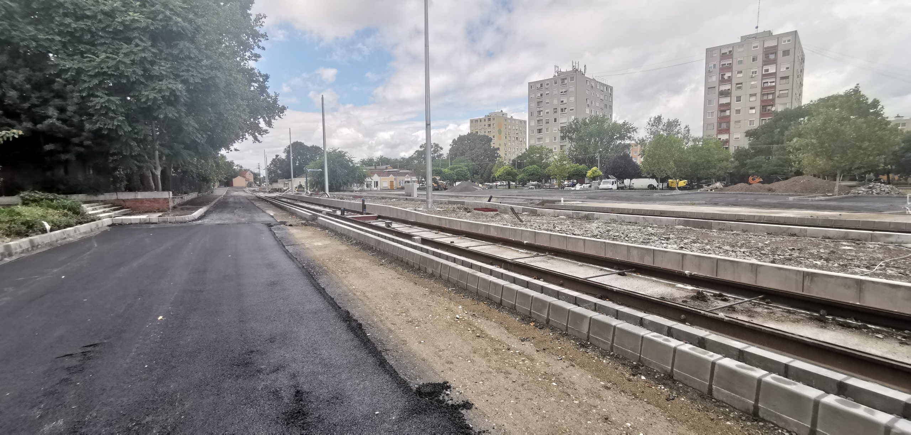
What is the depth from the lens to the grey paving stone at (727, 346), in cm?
328.1
